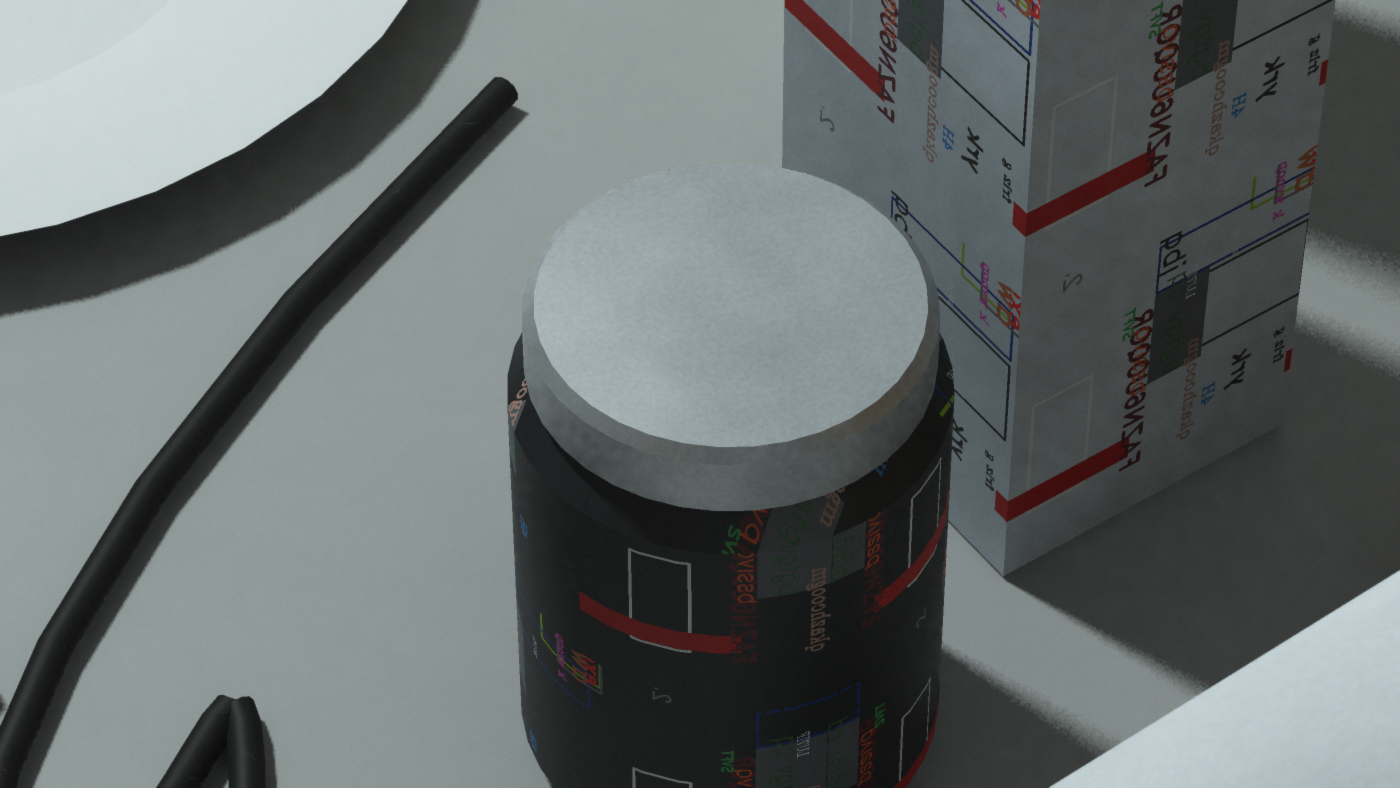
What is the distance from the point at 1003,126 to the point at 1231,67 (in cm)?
4.4

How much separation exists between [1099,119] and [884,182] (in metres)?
0.06

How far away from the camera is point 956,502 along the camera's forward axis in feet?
2.96

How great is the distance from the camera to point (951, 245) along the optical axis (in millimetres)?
860

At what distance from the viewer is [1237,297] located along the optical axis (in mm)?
888

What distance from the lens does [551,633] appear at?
2.719ft

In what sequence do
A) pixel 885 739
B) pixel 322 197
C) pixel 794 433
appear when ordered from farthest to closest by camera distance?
pixel 322 197
pixel 885 739
pixel 794 433

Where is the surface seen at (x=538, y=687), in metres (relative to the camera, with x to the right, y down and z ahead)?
(-0.028, 0.050, 0.846)

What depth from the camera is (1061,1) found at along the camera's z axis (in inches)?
31.48

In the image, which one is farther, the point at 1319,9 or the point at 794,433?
the point at 1319,9

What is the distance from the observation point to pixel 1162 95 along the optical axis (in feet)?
2.73

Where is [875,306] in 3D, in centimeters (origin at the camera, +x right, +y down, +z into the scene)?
(2.8, -1.4, 80.0)

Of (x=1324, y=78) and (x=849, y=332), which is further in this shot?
(x=1324, y=78)

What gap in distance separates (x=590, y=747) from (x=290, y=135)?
189 mm

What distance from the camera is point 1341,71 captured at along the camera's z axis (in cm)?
99.2

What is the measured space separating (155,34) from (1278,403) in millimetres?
240

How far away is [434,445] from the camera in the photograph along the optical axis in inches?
36.36

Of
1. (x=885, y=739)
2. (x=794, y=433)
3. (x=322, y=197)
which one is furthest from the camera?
(x=322, y=197)

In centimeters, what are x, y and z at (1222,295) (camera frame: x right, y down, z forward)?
(9.4, -1.8, 88.5)

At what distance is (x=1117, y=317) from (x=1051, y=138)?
57mm

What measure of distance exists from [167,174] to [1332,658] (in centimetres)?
55.1

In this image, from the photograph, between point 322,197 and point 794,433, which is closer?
point 794,433

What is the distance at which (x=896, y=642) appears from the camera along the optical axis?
2.710 ft
